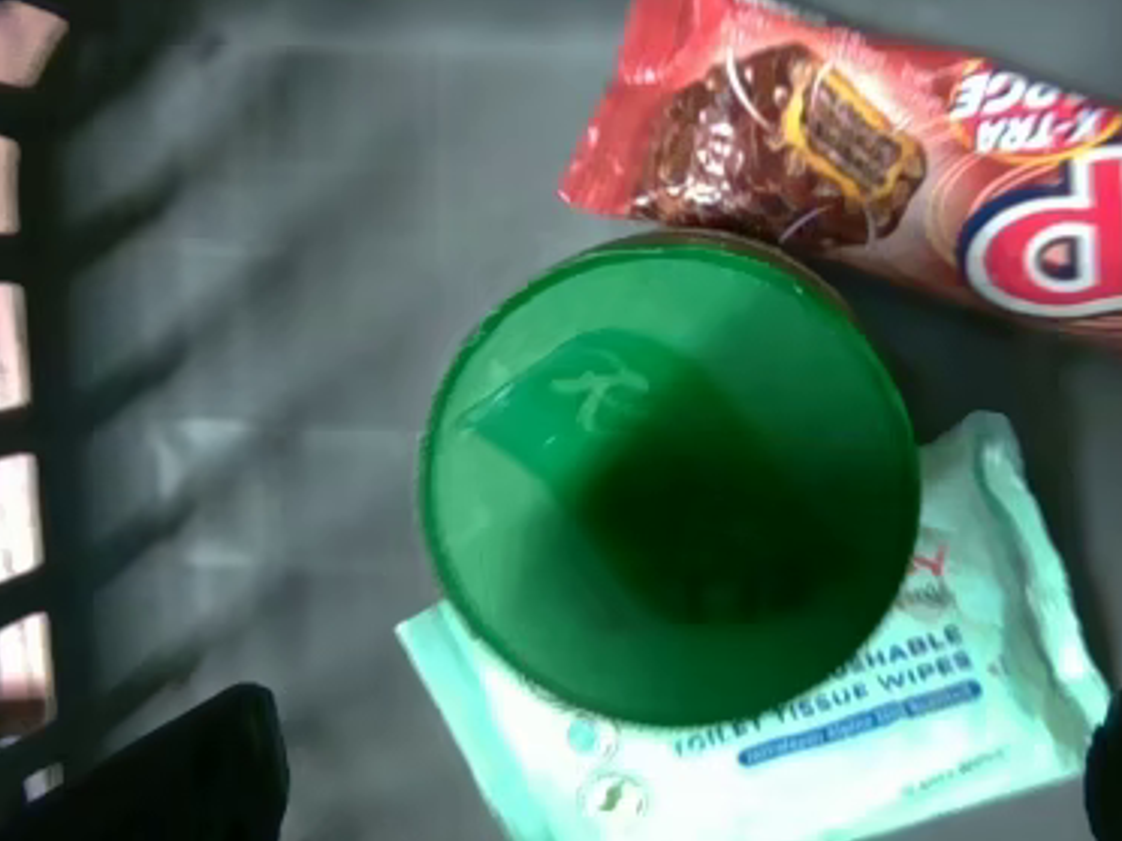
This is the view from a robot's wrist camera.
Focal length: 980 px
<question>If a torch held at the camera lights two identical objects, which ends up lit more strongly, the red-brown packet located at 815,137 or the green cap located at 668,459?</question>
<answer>the green cap</answer>
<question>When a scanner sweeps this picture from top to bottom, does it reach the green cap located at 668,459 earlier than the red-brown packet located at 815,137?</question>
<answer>no</answer>
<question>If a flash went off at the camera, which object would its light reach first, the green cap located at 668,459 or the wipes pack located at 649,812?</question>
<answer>the green cap</answer>
